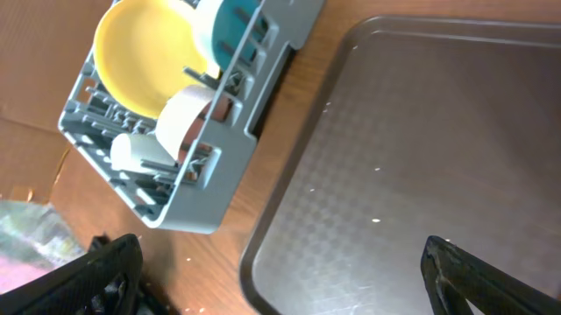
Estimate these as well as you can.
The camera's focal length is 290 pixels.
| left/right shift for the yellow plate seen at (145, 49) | Left: 207 millimetres |
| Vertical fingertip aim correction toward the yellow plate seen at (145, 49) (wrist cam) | Up |
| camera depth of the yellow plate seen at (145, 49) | 434 millimetres |
